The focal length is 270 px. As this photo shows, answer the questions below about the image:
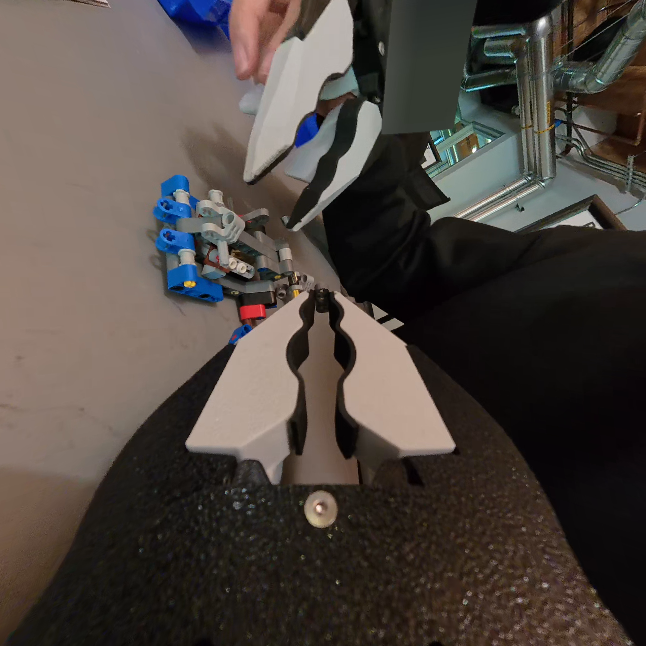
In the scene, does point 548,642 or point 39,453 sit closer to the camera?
point 548,642

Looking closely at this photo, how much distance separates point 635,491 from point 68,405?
0.28 m

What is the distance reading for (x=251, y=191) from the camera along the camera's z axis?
26.3 cm

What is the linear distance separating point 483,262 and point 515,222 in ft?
12.53

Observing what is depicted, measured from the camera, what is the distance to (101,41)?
16.6 cm

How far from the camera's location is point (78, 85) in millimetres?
137

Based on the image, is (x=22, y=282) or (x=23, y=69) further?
(x=23, y=69)

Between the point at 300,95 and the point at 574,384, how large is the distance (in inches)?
10.38

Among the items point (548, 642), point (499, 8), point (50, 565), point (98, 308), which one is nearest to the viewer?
point (548, 642)

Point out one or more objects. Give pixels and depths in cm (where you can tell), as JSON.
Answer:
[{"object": "small dark grey bent beam", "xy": [322, 301]}, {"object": "grey table", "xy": [70, 314], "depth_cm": 9.4}]

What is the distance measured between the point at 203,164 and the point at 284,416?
0.22 m

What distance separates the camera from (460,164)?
11.584 feet

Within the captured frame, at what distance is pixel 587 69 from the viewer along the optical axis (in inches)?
92.22

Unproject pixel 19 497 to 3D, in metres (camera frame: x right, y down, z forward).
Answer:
(-0.077, 0.044, 0.068)

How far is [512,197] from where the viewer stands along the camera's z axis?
3.31 metres

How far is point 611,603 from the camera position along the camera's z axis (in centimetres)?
14.5

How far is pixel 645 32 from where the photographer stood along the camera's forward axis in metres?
1.83

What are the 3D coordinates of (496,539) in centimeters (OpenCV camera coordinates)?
(3.0, 3.7, 4.6)
